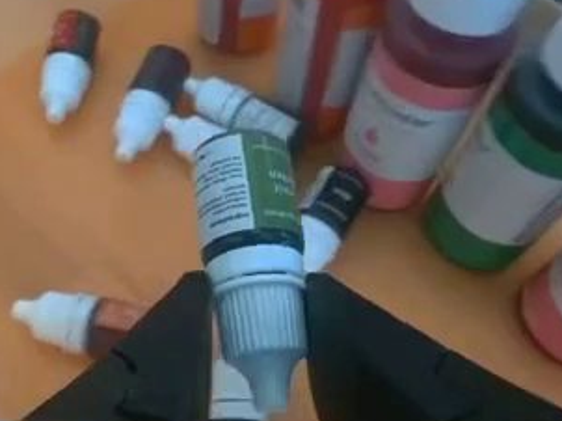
Edge to edge, how wide is the vial seen at column 67, row 73 in cm?
My estimate is 1.8 centimeters.
